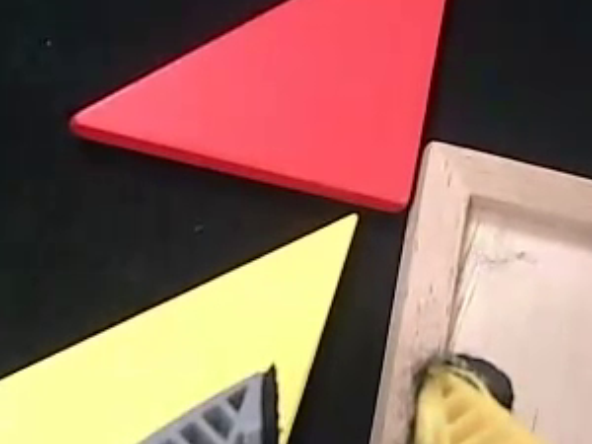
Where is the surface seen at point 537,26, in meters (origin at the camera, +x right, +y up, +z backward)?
(0.052, 0.042, -0.195)

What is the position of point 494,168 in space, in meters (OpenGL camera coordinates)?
(0.040, 0.011, -0.179)

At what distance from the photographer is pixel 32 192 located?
0.573 ft

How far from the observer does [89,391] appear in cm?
16.0

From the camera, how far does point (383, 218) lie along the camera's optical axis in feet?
0.60

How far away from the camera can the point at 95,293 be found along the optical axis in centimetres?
17.2

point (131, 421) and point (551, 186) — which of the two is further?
point (551, 186)

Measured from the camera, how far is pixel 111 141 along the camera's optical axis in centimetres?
17.5

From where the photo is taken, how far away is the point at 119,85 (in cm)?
18.1

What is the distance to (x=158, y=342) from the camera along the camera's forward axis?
0.16 m

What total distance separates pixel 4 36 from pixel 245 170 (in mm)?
55

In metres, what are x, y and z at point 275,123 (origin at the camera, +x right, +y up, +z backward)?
(-0.004, 0.019, -0.176)

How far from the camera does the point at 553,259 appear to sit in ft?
0.60

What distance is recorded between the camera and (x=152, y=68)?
183 millimetres

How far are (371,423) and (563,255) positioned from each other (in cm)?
5.2

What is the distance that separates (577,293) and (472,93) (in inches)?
1.84

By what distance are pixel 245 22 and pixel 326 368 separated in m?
0.07

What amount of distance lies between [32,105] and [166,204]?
0.106 feet

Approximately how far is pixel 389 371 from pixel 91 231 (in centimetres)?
6.3
